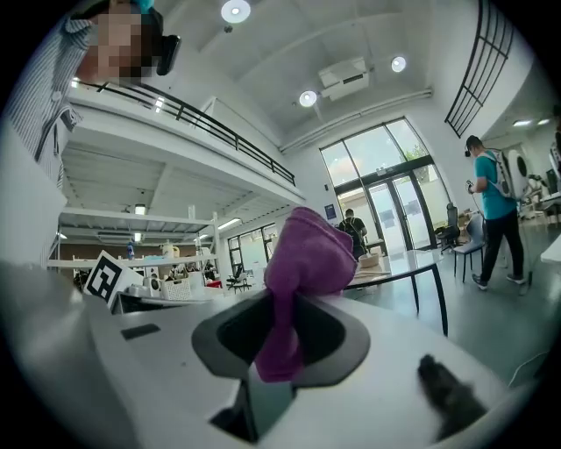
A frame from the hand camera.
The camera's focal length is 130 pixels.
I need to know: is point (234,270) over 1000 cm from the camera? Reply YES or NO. NO
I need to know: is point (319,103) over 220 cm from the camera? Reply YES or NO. YES
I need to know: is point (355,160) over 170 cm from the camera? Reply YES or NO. YES
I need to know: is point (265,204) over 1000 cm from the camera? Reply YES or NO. NO
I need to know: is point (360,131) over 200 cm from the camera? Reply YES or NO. YES
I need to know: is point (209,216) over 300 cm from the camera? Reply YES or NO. YES
